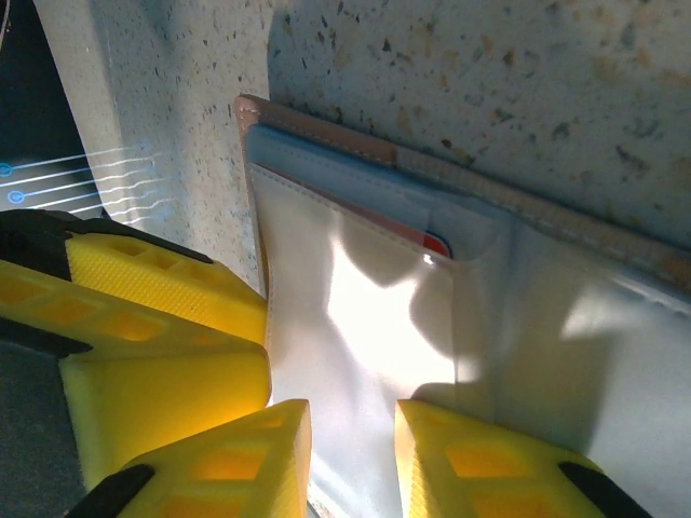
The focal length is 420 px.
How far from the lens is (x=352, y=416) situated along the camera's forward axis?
0.384 ft

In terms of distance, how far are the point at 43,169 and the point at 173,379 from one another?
0.605 m

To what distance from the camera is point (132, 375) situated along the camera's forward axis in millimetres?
73

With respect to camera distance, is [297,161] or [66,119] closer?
[297,161]

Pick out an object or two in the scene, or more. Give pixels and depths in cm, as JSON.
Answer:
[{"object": "credit cards", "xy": [437, 241], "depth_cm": 7.2}, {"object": "pale sleeve", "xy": [367, 313], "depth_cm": 9.5}]

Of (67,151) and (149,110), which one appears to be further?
(67,151)

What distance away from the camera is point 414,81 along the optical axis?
0.071m

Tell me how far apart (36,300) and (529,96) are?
92 mm

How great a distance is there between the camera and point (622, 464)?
0.061 meters

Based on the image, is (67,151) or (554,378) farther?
(67,151)

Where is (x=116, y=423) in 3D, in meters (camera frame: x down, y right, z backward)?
(0.028, -0.040, -0.072)

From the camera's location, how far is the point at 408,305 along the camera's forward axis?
8.3 centimetres

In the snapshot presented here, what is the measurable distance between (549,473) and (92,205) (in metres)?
0.663

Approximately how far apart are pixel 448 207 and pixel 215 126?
109 millimetres

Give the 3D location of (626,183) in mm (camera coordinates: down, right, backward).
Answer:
(-10, 34, -50)

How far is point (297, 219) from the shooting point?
4.07 inches

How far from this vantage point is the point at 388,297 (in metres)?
0.087

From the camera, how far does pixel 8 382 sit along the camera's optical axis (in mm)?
68
